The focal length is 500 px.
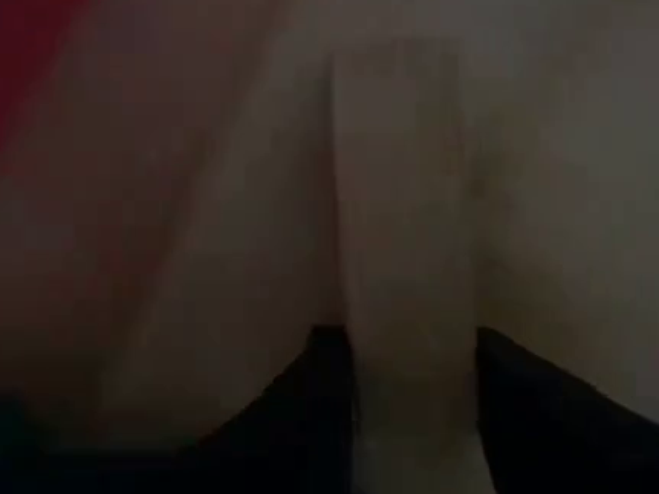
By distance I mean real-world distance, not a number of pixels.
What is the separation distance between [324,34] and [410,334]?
0.064m

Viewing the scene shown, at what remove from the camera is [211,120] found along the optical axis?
0.106 metres

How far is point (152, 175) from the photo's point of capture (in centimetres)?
10.8

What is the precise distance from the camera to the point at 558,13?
0.101 metres

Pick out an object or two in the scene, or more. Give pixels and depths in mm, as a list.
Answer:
- pale wooden block (404, 286): 97 mm

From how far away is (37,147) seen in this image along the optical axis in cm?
10.8

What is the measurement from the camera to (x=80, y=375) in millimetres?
114

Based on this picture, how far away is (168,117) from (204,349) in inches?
1.98

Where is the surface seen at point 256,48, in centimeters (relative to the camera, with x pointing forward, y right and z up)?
(10.4, -1.5, 4.1)

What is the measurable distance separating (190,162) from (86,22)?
3.4cm

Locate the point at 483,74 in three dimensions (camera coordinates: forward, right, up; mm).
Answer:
(103, 33, 37)

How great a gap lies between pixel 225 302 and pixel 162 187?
0.028 metres

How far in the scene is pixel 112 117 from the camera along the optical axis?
107 millimetres

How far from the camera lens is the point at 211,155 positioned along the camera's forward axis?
4.21 inches

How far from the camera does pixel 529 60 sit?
102mm
